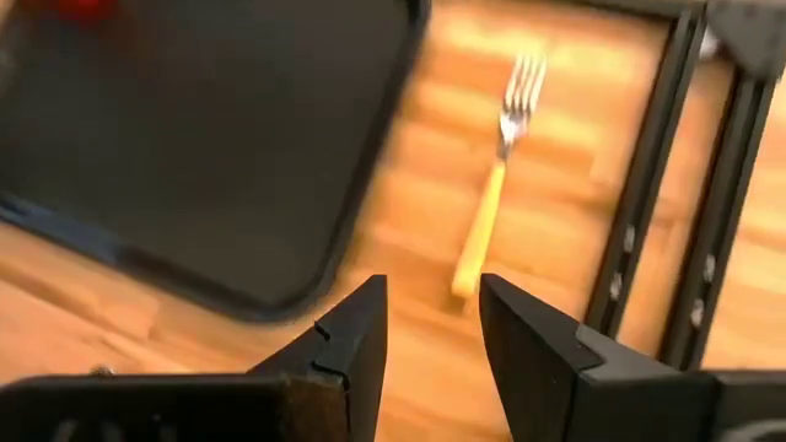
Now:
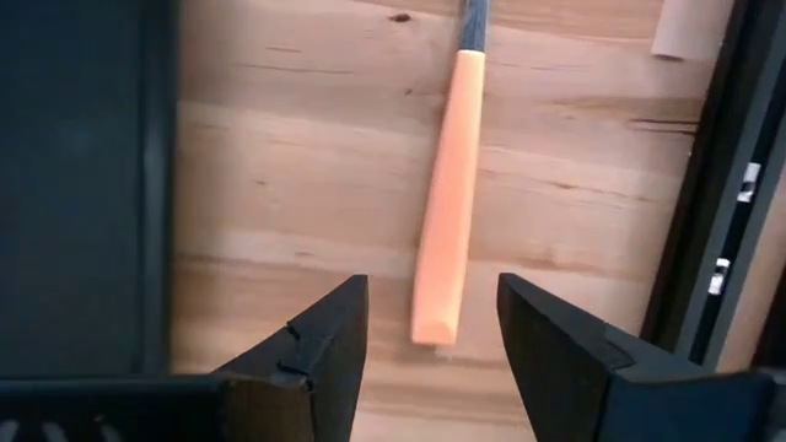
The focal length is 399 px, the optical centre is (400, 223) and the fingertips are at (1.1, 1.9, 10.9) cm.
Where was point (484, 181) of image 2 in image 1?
[501, 224]
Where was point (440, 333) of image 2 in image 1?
[466, 291]
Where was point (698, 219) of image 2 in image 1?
[607, 260]
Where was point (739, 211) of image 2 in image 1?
[625, 255]
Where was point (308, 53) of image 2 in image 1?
[432, 152]
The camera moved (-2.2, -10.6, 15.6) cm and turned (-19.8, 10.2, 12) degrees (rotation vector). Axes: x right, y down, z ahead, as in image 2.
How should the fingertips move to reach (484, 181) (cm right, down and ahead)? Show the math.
In image 1: (501, 224)
Lens distortion: small
With the camera's turn undone = (501, 224) rotated by (19.8, -10.2, -12) degrees = (415, 68)
Parallax in y = 68 - 181 = -113 px
Pixels from centre = 68 - 223 = -155 px
Depth = (focal length × move down - pixels from centre × move ahead) / parallax = (399 × (-10.6) - (-155) × 15.6) / (-113) = (-4229.4 - (-2418)) / (-113) = -1811.4 / (-113) = 16.0 cm
Right of the camera = (x - centre x) × depth / focal length = (484 - 400) × 16.0 / 399 = 3.4 cm
Down from the camera = (y - centre y) × depth / focal length = (181 - 223) × 16.0 / 399 = -1.7 cm
Offset = (right, down, depth) - fingertips = (3.4, -1.7, 16.0) - (1.1, 1.9, 10.9) = (2.3, -3.6, 5.1) cm
Is that point where the fingertips would close? no
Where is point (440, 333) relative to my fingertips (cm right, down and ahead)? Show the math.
In image 1: (466, 291)
Lens distortion: small
With the camera's turn undone = (466, 291) rotated by (19.8, -10.2, -12) degrees = (392, 145)
Parallax in y = 145 - 333 = -188 px
Pixels from centre = 145 - 223 = -78 px
Depth = (focal length × move down - pixels from centre × move ahead) / parallax = (399 × (-10.6) - (-78) × 15.6) / (-188) = (-4229.4 - (-1216.8)) / (-188) = -3012.6 / (-188) = 16.0 cm
Right of the camera = (x - centre x) × depth / focal length = (440 - 400) × 16.0 / 399 = 1.6 cm
Down from the camera = (y - centre y) × depth / focal length = (333 - 223) × 16.0 / 399 = 4.4 cm
Offset = (right, down, depth) - fingertips = (1.6, 4.4, 16.0) - (1.1, 1.9, 10.9) = (0.5, 2.5, 5.1) cm
Is that point where the fingertips would close? no
